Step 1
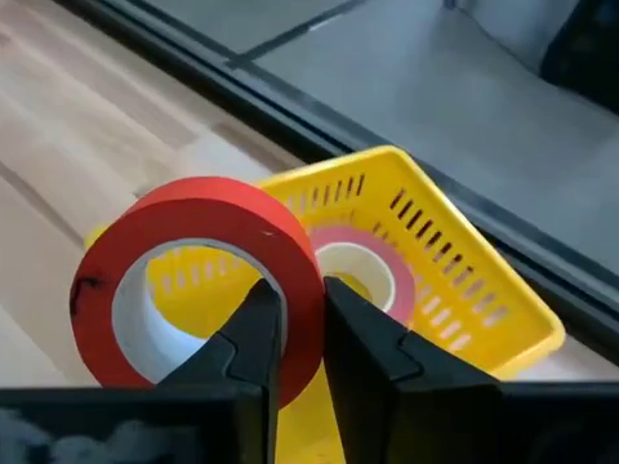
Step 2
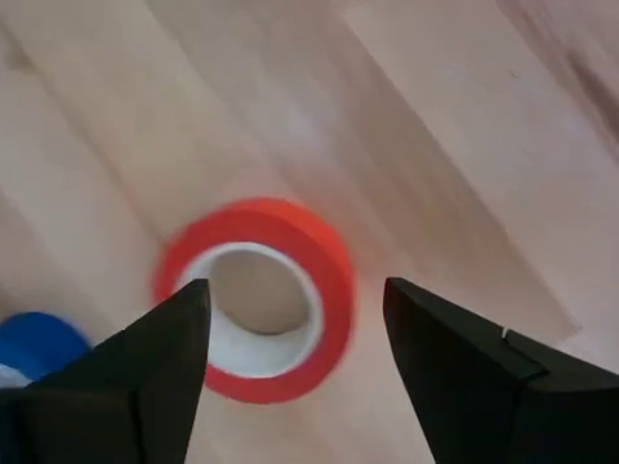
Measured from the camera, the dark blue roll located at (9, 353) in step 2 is 14.7 cm away.
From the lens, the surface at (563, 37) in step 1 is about 216.8 cm away.
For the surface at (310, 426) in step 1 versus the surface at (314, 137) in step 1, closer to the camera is the surface at (310, 426) in step 1.
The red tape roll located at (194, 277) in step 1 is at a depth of 19.8 cm.
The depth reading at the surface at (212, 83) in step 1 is 30.0 cm.
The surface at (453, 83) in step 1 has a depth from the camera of 208.5 cm.
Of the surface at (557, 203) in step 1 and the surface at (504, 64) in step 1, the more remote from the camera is the surface at (504, 64) in step 1.
